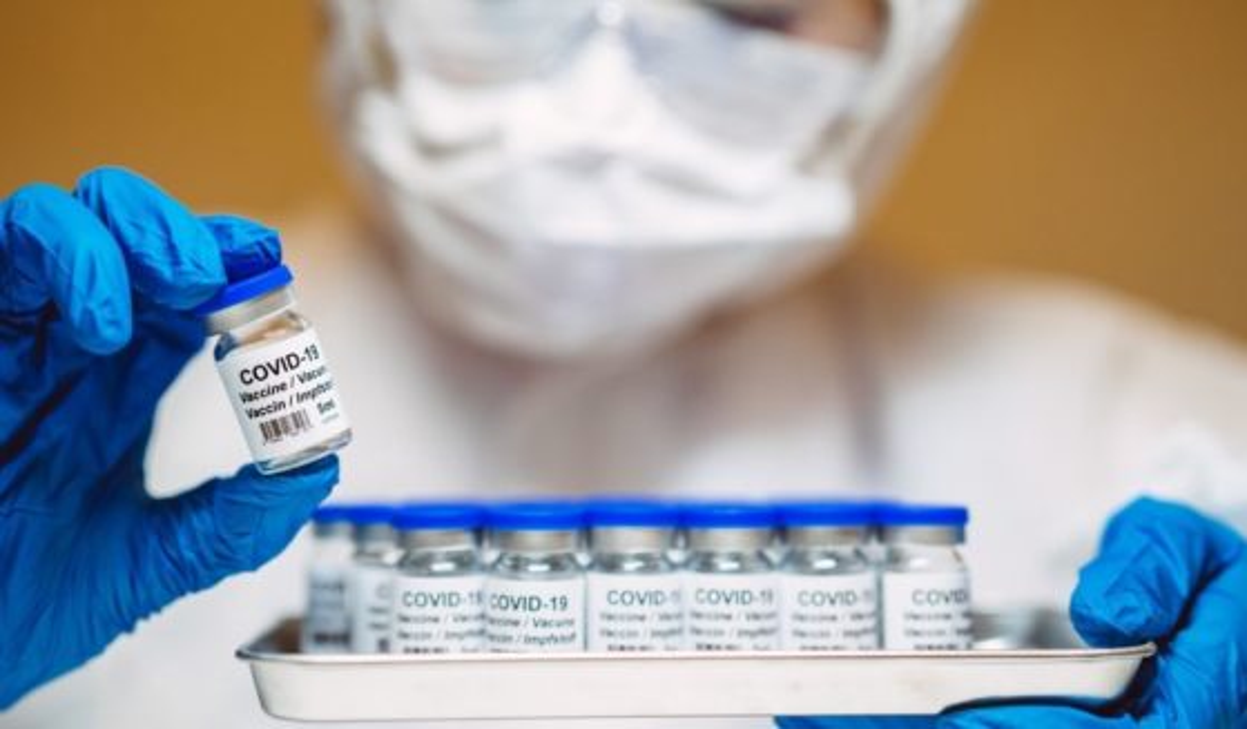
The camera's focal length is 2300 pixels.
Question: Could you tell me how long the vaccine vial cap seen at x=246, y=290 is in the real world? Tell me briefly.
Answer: 2.2 cm, roughly.

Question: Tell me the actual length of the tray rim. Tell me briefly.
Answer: Roughly 19.9 cm at its longest.

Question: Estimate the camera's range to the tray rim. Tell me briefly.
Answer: Roughly 48.3 cm.

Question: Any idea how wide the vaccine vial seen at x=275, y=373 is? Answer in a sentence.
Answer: That'd be about 2.2 cm.

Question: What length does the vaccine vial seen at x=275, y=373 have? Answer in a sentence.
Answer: It comes to about 4.1 cm.

